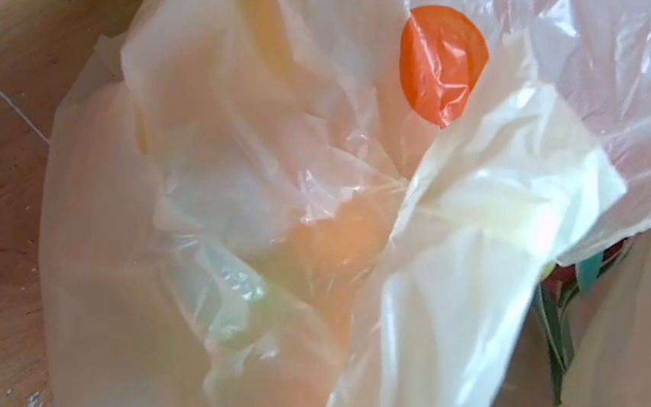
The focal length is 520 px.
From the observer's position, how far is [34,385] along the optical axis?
0.247 m

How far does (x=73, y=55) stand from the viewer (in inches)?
10.98

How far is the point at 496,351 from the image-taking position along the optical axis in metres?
0.095

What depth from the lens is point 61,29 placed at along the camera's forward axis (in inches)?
11.02

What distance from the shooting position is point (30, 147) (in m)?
0.266

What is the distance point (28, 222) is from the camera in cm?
25.9

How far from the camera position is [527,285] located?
9.8 cm

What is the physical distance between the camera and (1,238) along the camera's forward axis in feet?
0.838

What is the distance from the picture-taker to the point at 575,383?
260 millimetres
